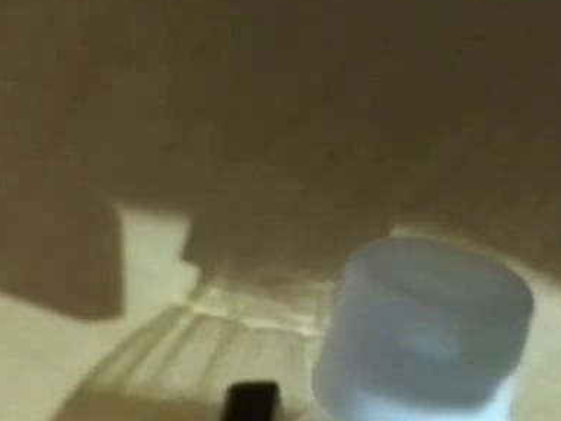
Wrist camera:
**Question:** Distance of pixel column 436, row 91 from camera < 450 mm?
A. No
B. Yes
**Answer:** B

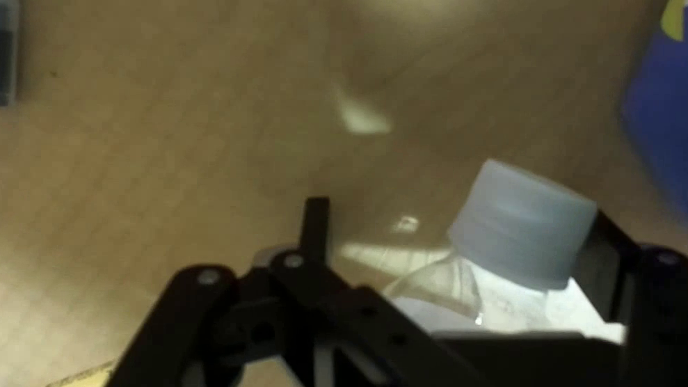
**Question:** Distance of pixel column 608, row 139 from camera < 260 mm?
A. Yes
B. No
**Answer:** A

